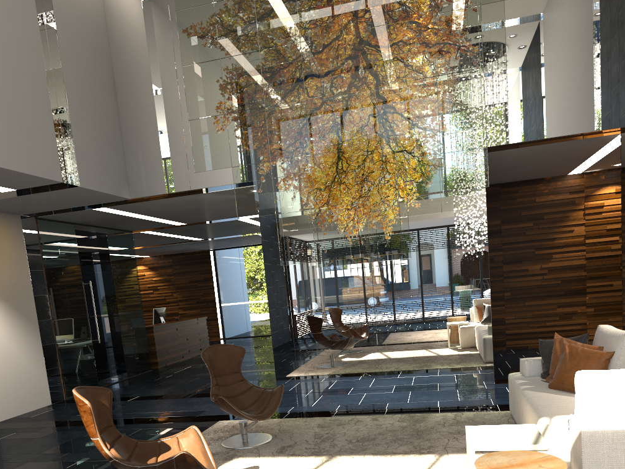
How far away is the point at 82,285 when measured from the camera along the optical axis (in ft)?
29.6

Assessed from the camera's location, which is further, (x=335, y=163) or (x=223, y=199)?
(x=223, y=199)

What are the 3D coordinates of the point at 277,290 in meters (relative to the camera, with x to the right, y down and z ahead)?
(-0.46, 0.73, 7.05)

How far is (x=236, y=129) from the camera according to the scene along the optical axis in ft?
20.7

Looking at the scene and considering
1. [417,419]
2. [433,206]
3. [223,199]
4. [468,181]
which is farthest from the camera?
[223,199]

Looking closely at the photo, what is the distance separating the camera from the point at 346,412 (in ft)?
18.2

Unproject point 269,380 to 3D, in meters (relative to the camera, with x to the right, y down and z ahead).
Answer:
(-0.68, 2.26, 8.16)

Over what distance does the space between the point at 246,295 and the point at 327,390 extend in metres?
10.2

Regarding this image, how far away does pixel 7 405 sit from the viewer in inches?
274

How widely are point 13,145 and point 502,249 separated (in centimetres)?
721

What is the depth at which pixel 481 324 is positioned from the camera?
6.43 meters

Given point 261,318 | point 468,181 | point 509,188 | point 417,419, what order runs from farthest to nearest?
point 261,318
point 509,188
point 468,181
point 417,419

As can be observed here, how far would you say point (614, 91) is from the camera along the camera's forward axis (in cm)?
634

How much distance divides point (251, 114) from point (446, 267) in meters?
2.85

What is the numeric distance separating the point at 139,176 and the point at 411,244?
3.76 meters

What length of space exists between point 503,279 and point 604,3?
417 centimetres

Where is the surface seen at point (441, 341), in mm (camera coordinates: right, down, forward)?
(1612, 1309, 6521)

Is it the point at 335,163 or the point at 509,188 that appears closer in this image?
the point at 335,163

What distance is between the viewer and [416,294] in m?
6.64

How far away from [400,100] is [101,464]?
4.60 meters

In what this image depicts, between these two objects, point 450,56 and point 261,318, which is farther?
point 261,318

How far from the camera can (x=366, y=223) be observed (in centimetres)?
592

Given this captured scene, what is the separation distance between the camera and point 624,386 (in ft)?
7.85
